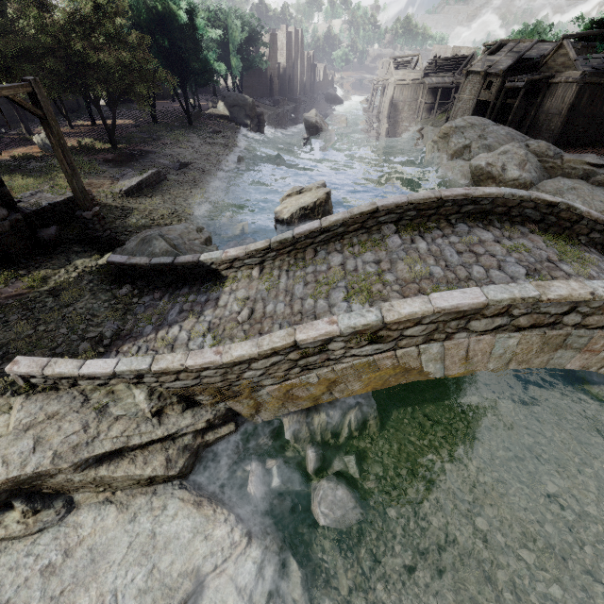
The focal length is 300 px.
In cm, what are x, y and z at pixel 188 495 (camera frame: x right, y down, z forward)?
(-202, 344, 536)

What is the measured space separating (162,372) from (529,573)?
797 cm

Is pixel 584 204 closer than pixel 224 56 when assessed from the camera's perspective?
Yes

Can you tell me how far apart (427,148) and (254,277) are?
3302cm

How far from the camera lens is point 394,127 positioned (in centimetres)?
4997

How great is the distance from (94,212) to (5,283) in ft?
10.8

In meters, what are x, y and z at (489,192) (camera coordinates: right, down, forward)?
(4.34, -2.53, 7.00)

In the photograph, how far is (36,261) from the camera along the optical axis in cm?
959

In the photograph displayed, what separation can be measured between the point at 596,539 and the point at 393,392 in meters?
4.80

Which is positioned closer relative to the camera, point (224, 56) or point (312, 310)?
point (312, 310)

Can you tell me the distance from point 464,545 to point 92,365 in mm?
8167

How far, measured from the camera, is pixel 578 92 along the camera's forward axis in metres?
26.2

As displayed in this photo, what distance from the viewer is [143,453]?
5.38 meters

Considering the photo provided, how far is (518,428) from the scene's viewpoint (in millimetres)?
7941

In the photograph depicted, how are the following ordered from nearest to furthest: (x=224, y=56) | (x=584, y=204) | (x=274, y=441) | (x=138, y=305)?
(x=274, y=441), (x=138, y=305), (x=584, y=204), (x=224, y=56)

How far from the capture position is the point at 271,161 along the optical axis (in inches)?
1062

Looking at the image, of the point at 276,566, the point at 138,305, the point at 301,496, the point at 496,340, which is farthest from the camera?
the point at 138,305

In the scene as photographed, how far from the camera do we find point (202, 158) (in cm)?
2289

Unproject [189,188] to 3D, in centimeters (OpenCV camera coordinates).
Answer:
(-668, -674, 1789)

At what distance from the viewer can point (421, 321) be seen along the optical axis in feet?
15.2

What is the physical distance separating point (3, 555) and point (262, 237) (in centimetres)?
1374

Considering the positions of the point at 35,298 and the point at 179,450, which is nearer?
the point at 179,450

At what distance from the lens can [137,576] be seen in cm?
457
